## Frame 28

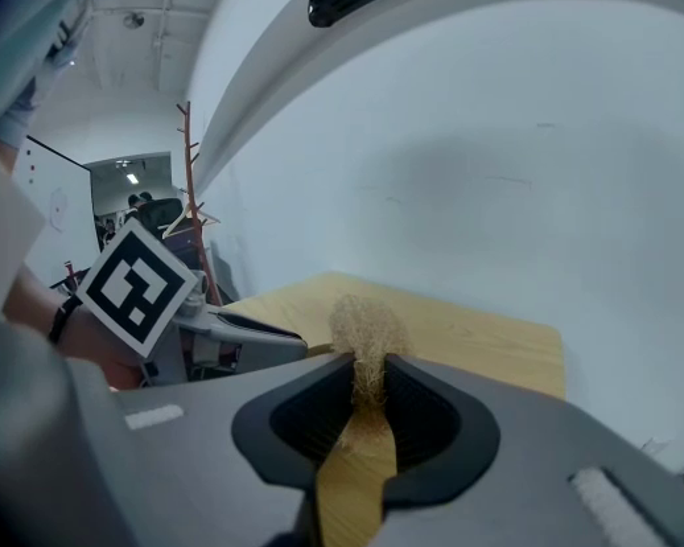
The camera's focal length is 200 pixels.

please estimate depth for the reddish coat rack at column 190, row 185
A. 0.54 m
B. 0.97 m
B
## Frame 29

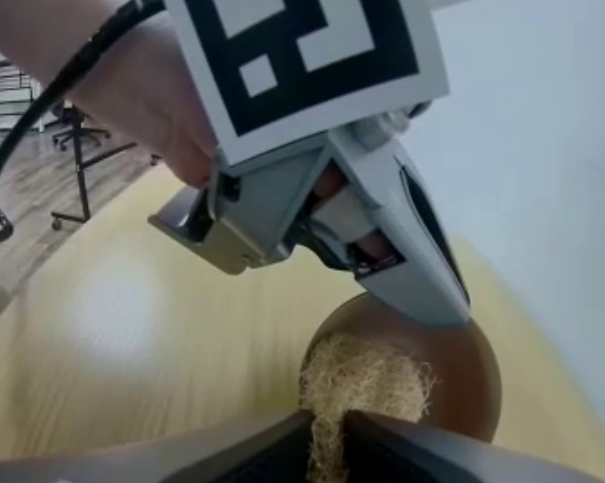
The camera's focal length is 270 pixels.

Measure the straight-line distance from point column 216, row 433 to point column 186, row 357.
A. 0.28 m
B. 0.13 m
B
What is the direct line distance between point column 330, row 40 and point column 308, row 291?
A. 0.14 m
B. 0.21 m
B
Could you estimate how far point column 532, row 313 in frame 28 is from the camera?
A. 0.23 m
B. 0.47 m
A
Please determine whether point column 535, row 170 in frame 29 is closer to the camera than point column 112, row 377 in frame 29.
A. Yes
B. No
B
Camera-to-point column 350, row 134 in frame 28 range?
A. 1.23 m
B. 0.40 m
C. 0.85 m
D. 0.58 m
B
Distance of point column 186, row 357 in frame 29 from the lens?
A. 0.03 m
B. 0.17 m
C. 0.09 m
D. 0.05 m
B
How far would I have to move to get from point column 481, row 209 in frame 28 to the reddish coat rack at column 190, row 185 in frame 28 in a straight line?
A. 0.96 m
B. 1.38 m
B
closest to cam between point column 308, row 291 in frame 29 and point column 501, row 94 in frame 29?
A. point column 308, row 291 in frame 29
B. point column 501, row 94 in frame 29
A
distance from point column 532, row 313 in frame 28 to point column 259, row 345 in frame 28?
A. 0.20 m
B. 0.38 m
B
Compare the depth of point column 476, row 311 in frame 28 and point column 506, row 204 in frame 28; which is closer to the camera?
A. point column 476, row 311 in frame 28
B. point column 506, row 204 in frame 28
B
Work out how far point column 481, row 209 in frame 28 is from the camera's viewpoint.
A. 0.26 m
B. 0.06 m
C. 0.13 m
A
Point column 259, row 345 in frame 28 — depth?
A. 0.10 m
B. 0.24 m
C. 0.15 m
C
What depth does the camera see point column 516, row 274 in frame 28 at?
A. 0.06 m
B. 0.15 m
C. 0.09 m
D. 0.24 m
D
